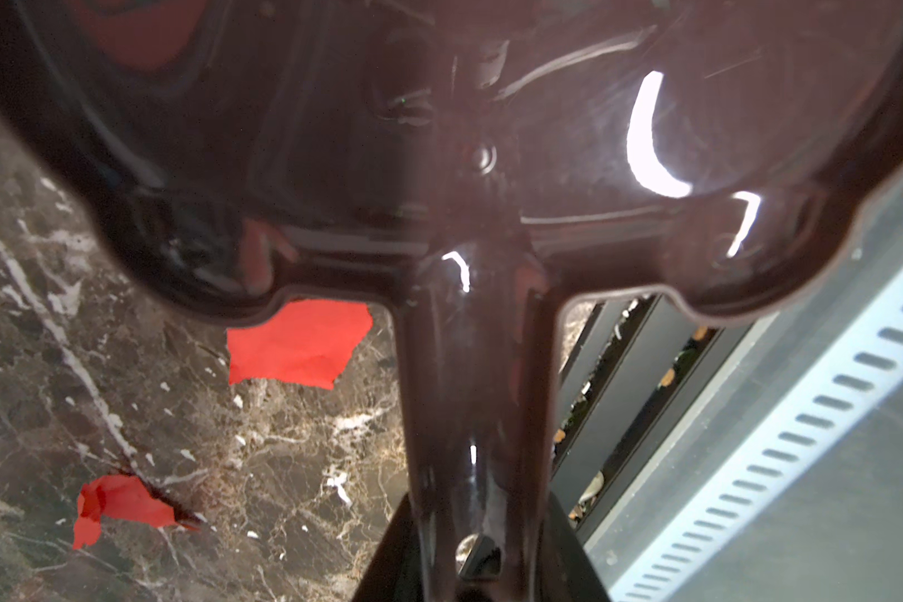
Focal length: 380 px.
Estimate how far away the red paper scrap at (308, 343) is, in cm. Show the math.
Real size ≈ 5.5 cm
Opposite edges: (227, 339), (355, 346)
Size in the image = √((355 - 227)² + (346 - 339)²) = 128 px
Distance = focal length × real size / size in the image = 380 × 5.5 / 128 = 16.3 cm
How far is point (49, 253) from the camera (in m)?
0.145
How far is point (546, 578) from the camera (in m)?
0.060
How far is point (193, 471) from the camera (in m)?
0.206
